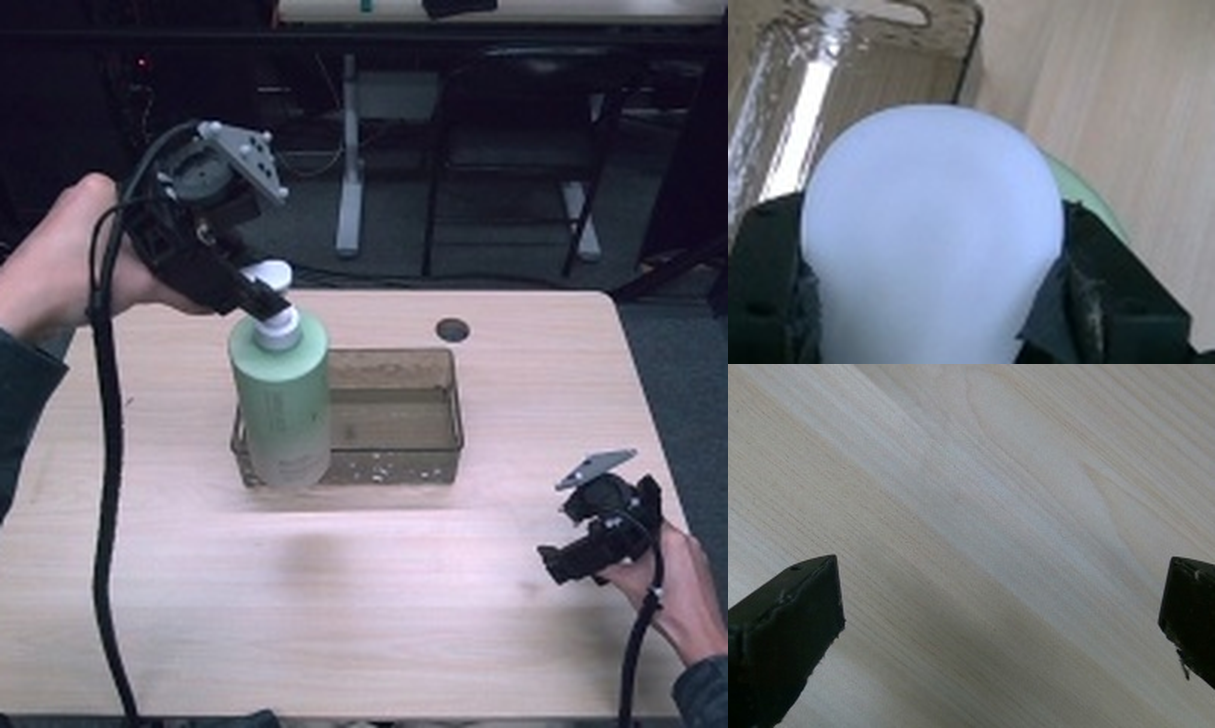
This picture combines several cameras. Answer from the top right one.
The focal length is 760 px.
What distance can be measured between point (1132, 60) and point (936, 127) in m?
0.408

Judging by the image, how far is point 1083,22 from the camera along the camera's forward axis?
0.495m

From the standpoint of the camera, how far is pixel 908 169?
9.4 cm

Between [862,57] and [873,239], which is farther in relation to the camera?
[862,57]

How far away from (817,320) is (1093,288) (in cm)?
3.2

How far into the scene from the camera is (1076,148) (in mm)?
475

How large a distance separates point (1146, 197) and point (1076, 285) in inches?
15.26

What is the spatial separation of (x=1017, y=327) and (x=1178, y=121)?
0.403 m

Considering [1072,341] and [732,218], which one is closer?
[1072,341]

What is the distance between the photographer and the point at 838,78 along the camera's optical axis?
0.495 m

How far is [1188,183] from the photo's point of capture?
468 millimetres

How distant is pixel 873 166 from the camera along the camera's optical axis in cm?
9.4

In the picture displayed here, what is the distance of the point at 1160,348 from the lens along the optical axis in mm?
80

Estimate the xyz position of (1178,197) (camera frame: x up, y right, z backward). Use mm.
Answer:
(-10, 117, -466)

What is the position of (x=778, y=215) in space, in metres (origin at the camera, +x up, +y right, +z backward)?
(-0.005, -0.027, -0.105)

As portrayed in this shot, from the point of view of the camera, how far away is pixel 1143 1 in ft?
1.631

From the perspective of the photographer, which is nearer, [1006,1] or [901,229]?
[901,229]

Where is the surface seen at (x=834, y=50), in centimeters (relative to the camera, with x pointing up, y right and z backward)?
(8.7, -9.1, -49.9)

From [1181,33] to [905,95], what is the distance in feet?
0.562

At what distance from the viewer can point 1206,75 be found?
483 millimetres

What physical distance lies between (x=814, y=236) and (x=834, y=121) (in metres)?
0.405
